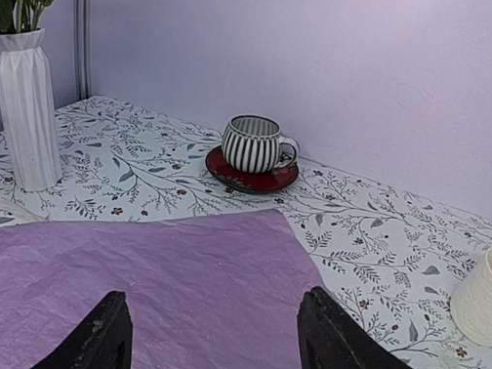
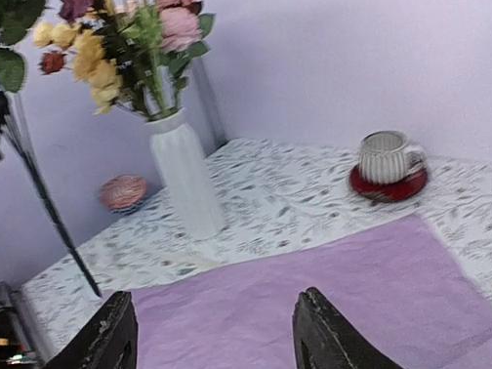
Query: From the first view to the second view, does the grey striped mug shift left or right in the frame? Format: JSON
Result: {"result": "right"}
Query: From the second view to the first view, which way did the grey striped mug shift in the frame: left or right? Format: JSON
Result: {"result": "left"}
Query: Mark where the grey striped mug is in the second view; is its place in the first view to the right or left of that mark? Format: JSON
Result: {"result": "left"}
